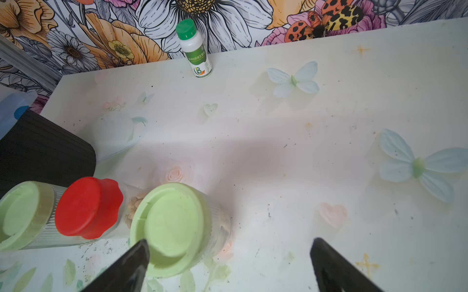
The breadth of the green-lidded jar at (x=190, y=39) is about 4.5 cm.
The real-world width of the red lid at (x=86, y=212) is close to 7.1 cm.
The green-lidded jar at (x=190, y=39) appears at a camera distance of 33.3 cm.
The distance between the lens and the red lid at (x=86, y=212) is 18.9 cm.
